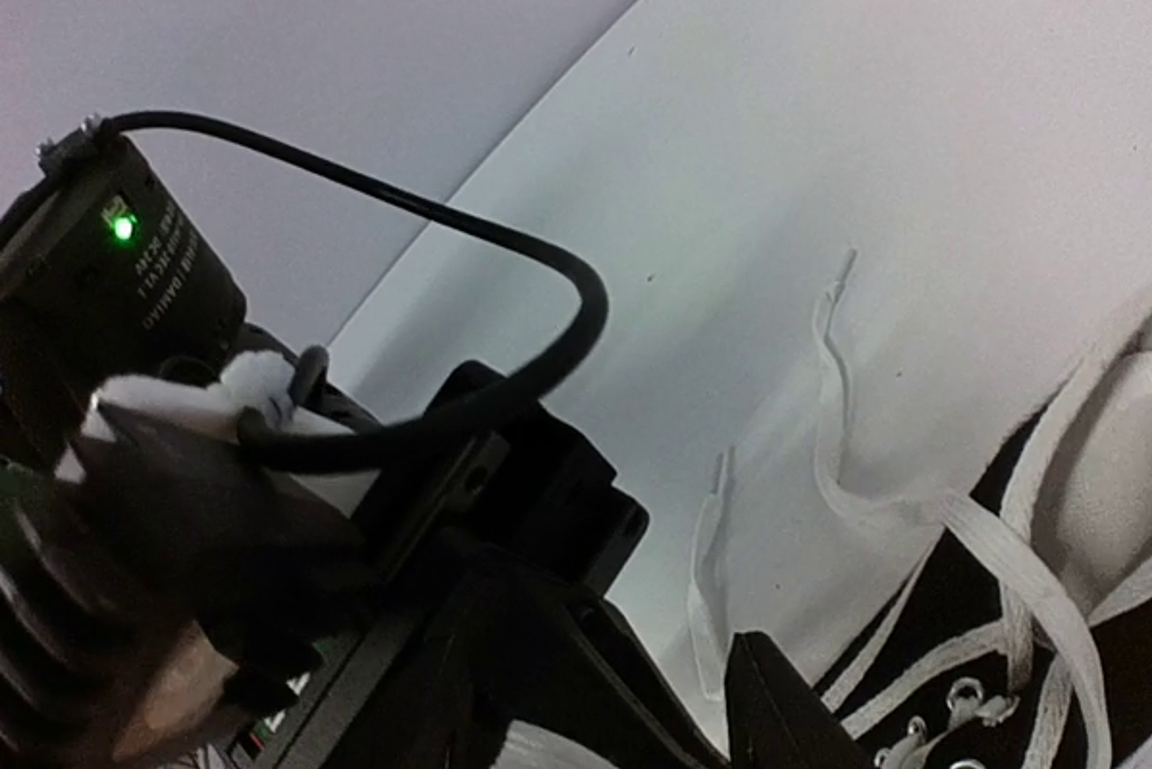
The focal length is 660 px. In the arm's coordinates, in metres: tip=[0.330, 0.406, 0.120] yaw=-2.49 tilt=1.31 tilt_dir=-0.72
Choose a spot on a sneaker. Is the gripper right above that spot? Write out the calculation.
Sneaker: at (1054, 617)
Where the gripper would land: (598, 666)
Error right in the image ≈ 0.066 m
Error up in the image ≈ -0.001 m
Image right, in the arm's axes = (cos(yaw), sin(yaw)) = (cos(-2.49), sin(-2.49)) = (-0.795, -0.606)
Image up, in the arm's axes = (-sin(yaw), cos(yaw)) = (0.606, -0.795)
Move = error right · image right + error up · image up = 0.066 · (-0.795, -0.606) + (-0.001) · (0.606, -0.795) = (-0.053, -0.039) m
Target = tip + move = (0.330, 0.406) + (-0.053, -0.039) = (0.277, 0.367) m
Distance to move = √((-0.053)² + (-0.039)²) = 0.066 m
Lined up (within 0.02 m)? 0.066 ≥ 0.02, so no
